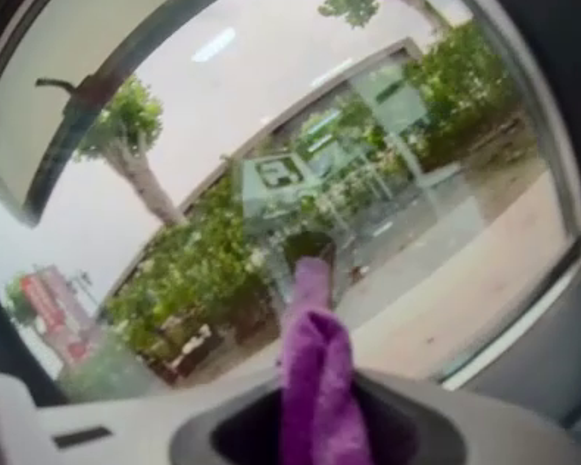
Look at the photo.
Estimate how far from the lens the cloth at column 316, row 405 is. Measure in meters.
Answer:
0.073 meters.
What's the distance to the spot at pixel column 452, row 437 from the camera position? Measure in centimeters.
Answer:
3.3 centimeters.
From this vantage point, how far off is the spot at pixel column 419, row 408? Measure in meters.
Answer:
0.050 meters.
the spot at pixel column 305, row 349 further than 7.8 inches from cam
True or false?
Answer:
False.
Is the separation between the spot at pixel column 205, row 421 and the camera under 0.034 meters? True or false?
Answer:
False.
